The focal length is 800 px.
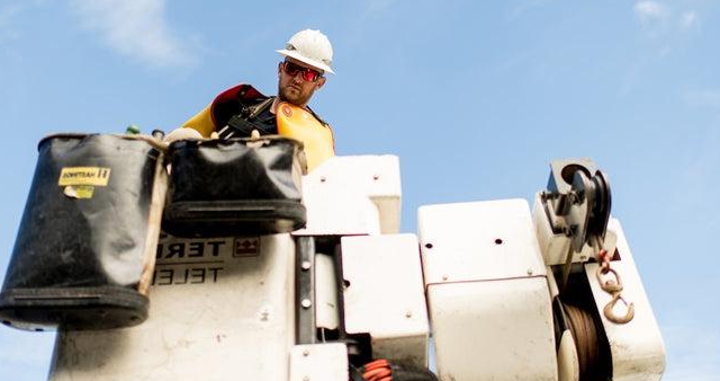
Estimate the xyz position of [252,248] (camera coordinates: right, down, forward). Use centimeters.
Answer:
(-30, 16, 229)

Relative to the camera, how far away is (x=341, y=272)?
243cm

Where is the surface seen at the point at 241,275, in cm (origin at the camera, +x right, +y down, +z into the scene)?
(-33, 24, 225)

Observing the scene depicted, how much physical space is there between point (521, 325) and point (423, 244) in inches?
16.0

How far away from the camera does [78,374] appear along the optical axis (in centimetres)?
213

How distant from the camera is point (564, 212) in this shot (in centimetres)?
257

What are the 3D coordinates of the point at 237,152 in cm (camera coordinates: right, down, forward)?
(-33, -10, 216)

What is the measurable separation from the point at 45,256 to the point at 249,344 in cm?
56

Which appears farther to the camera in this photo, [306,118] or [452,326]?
[306,118]

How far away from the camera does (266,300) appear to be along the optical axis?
2203 millimetres

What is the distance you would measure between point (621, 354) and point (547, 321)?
26 cm

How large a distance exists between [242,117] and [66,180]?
1422 mm

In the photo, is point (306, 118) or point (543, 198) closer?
point (543, 198)

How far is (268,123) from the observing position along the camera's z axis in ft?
11.3

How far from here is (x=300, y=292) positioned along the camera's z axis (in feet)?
7.69

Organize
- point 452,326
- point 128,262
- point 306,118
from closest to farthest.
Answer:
point 128,262
point 452,326
point 306,118

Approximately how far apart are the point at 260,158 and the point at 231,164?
0.08 m

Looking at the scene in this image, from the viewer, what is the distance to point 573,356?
253cm

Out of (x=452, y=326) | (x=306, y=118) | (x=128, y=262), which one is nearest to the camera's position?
(x=128, y=262)

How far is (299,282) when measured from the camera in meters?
2.36

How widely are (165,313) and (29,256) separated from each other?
393mm

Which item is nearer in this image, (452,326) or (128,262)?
(128,262)

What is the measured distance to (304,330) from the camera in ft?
7.48
